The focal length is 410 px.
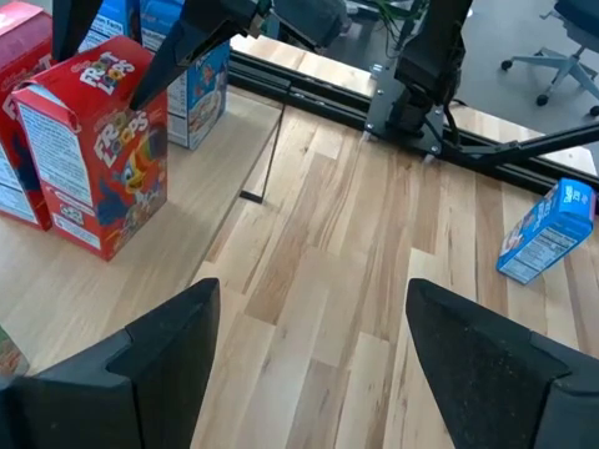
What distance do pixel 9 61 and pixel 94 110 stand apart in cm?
5.8

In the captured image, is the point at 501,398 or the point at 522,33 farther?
the point at 522,33

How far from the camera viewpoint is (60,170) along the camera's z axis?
21.3 cm

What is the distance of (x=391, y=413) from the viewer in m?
0.402

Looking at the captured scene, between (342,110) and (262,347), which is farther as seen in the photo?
(342,110)

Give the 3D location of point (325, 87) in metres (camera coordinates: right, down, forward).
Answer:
(0.043, -0.232, 0.691)

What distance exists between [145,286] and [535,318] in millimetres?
476

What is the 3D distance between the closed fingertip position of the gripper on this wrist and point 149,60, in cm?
17.9

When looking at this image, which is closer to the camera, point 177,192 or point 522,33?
point 177,192

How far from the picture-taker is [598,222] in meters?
0.665

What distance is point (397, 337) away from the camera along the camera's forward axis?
0.456m

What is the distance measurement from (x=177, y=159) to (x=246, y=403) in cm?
23.4

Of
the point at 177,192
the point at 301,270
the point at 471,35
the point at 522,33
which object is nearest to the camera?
the point at 177,192

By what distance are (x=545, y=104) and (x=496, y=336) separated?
10.193ft

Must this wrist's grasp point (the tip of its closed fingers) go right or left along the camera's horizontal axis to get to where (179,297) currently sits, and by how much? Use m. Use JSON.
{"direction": "left", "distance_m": 0.032}

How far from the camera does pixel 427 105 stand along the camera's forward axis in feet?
2.033

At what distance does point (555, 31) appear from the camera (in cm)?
338.3

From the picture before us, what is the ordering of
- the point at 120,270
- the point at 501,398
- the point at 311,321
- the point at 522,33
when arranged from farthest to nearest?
the point at 522,33 > the point at 311,321 > the point at 120,270 > the point at 501,398

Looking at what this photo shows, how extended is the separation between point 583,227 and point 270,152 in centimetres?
39.7

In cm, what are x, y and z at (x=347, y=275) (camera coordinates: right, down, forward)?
(5.7, 6.1, 49.2)

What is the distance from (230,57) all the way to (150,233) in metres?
0.497

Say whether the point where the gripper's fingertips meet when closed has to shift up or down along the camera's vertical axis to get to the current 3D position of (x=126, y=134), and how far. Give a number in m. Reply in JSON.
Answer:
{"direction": "up", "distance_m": 0.071}

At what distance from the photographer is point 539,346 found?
70 mm

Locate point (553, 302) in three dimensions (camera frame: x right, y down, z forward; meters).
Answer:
(0.331, 0.102, 0.537)

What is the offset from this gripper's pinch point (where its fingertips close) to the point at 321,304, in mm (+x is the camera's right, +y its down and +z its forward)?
(19, 71, 349)

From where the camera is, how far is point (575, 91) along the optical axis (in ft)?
9.297

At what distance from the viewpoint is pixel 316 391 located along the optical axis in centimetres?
39.9
